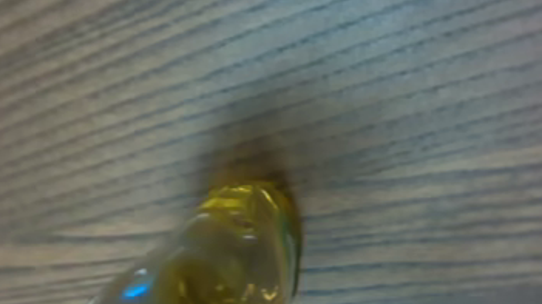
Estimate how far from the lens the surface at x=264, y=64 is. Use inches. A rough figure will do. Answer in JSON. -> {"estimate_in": 8}
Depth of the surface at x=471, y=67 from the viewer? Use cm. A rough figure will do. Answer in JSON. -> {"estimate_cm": 20}
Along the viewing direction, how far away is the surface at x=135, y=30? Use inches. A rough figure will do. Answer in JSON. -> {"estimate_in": 8}
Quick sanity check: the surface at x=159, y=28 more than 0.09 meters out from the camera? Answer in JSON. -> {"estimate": true}
